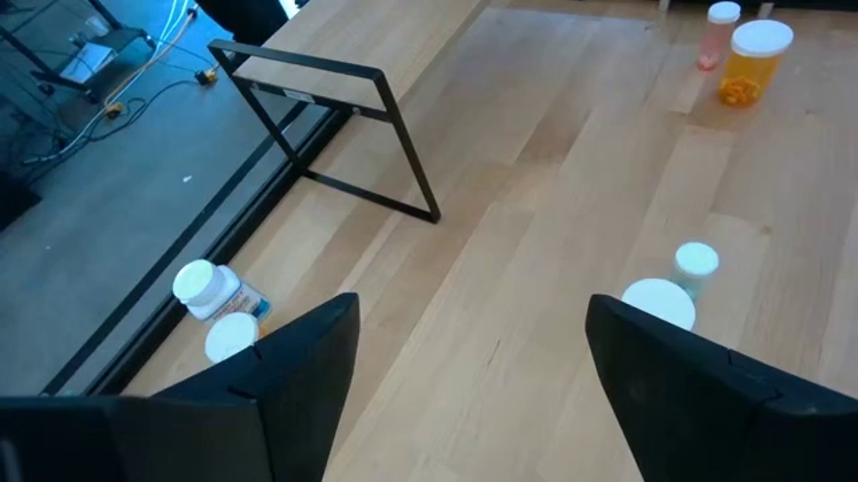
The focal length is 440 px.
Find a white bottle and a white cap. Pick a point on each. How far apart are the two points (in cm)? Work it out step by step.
White bottle: pixel (209, 288), depth ≈ 37.8 cm
White cap: pixel (764, 35), depth ≈ 38.8 cm
Difference across the image ≈ 54.5 cm
Depth difference = 38.8 - 37.8 = 1.0 cm
Straight-line distance = √(difference across the image² + depth difference²) = √(54.5² + 1.0²) = 54.5 cm
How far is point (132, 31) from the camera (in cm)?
285.2
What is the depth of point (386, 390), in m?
0.370
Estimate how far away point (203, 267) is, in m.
0.383
